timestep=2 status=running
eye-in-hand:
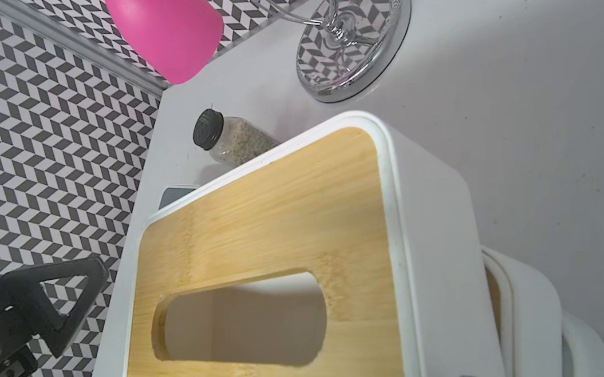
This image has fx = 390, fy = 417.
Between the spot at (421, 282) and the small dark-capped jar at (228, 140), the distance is 13.9 inches.
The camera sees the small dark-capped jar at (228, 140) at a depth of 16.9 inches.
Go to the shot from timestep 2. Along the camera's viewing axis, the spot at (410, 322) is 3.8 inches out.
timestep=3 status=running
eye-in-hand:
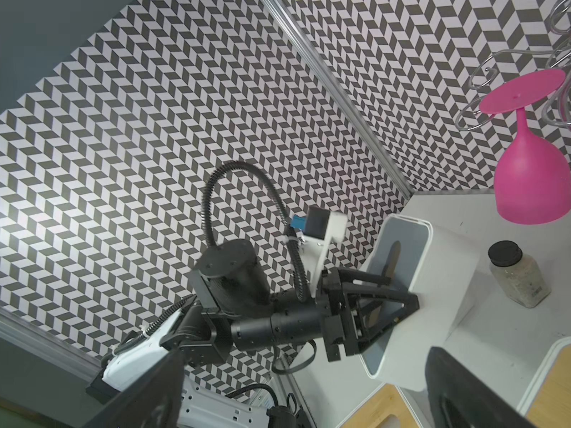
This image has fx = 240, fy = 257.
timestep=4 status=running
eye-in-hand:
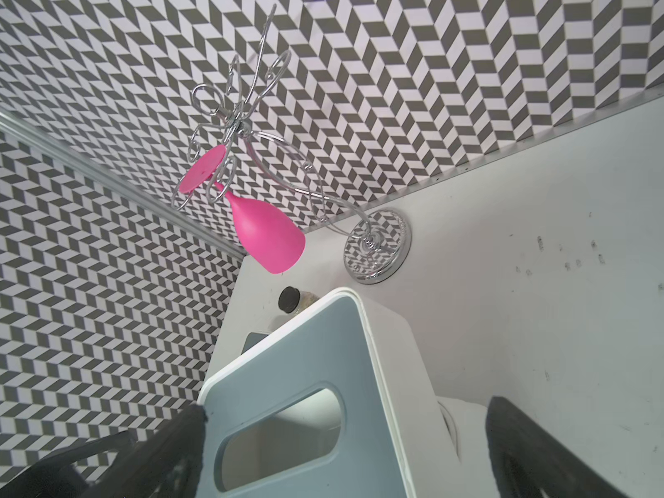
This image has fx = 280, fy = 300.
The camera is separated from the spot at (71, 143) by 24.7 inches.
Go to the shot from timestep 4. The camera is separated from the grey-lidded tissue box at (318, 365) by 6.9 inches.
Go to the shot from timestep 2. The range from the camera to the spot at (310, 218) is 5.2 inches.
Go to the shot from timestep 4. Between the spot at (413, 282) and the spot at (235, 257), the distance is 27.1 inches.
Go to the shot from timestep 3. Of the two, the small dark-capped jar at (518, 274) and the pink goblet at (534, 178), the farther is the small dark-capped jar.
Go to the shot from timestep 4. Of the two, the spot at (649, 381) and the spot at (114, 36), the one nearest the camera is the spot at (649, 381).
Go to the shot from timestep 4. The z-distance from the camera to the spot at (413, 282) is 18.1 inches.
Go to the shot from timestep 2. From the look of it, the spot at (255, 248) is 5.9 inches from the camera.
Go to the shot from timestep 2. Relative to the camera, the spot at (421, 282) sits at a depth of 4.0 inches.
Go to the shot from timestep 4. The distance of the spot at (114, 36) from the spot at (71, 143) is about 13.8 inches.
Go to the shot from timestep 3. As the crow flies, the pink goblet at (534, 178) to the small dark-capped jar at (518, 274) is 5.8 inches.
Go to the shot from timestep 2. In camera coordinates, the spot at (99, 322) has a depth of 28.6 inches.
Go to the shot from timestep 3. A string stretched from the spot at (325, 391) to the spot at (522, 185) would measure 22.5 inches.
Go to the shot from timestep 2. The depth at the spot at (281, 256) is 5.4 inches.
